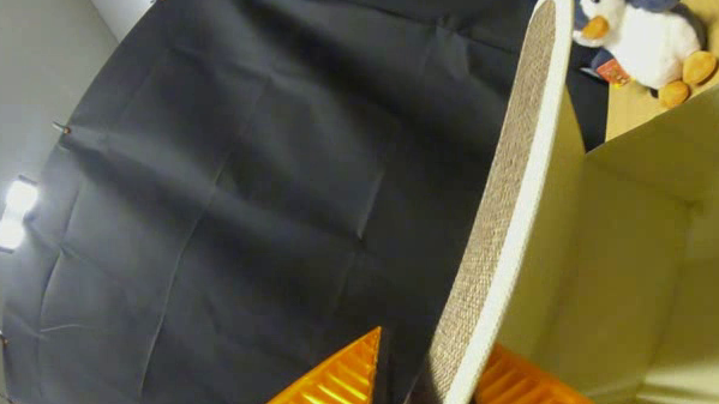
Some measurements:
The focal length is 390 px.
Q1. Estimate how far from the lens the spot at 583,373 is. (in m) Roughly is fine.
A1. 0.25 metres

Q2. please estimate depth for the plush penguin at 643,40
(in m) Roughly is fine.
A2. 0.33 metres

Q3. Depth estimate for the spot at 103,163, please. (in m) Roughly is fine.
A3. 0.93 metres

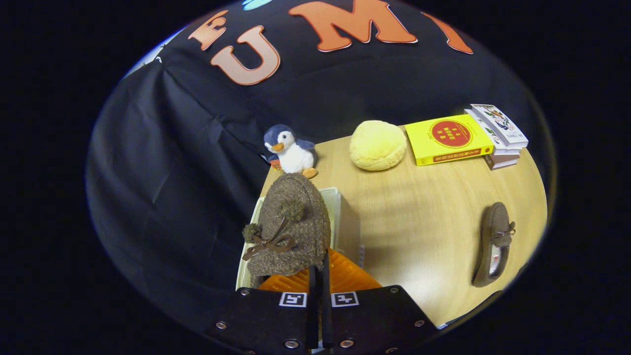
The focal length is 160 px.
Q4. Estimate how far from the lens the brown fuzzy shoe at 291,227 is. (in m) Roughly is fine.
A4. 0.13 metres

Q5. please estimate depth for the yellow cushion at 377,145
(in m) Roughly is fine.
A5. 0.37 metres

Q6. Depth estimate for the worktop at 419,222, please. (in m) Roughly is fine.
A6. 0.31 metres

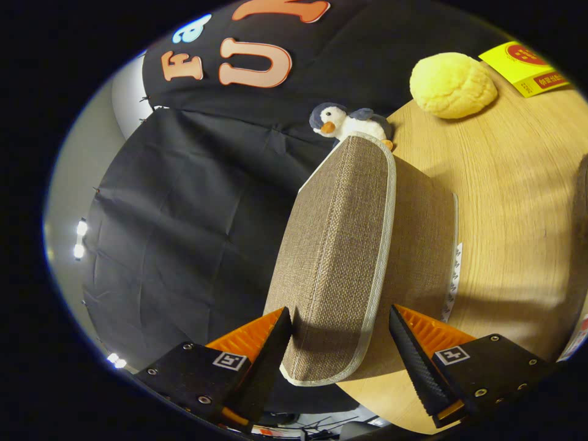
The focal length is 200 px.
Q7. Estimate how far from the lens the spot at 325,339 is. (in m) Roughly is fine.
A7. 0.11 metres

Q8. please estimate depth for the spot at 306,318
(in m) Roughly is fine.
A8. 0.12 metres

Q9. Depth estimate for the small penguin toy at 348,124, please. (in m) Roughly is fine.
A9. 0.40 metres

